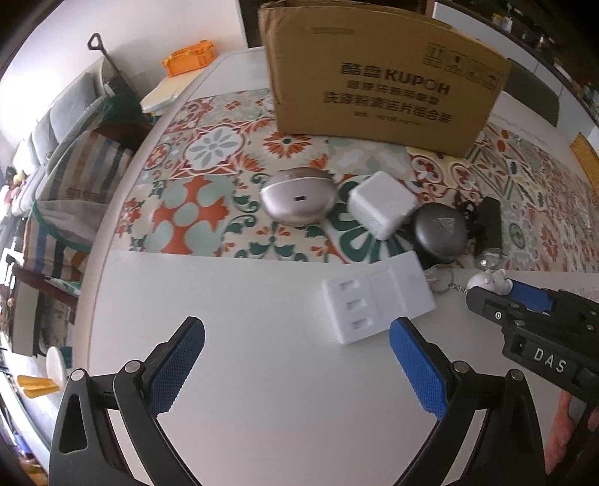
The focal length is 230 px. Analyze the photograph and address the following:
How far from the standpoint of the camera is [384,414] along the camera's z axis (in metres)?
0.131

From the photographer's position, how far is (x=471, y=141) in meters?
0.184

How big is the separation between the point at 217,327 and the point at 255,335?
3.1cm

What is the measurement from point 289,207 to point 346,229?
0.052m

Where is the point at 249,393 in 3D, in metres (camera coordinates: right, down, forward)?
(-0.035, 0.103, 0.145)

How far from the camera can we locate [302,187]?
0.569 ft

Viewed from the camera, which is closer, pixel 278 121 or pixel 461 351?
pixel 461 351

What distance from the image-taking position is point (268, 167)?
222 mm

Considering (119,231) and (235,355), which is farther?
(119,231)

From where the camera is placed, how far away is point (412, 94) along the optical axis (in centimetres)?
15.7

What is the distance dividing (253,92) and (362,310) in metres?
0.347

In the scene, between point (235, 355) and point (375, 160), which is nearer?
point (235, 355)

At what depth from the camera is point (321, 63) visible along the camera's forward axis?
0.482 feet

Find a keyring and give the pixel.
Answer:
(444, 284)

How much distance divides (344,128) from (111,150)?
0.383 metres

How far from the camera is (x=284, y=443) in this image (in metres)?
0.128

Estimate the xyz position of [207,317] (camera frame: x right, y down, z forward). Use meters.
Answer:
(-0.072, 0.050, 0.169)

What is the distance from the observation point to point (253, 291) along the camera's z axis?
17.4cm
